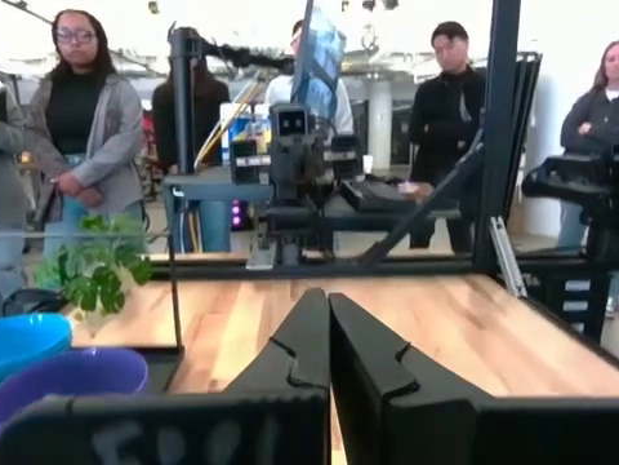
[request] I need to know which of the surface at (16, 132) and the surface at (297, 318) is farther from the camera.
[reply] The surface at (16, 132).
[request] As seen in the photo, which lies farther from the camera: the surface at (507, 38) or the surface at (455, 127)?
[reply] The surface at (455, 127).
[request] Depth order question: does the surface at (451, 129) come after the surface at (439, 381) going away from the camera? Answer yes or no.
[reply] Yes.
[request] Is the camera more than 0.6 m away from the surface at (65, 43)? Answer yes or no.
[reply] Yes.
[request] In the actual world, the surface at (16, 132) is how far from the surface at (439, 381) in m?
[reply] 2.14 m.
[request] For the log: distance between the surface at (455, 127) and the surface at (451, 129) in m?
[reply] 0.02 m.
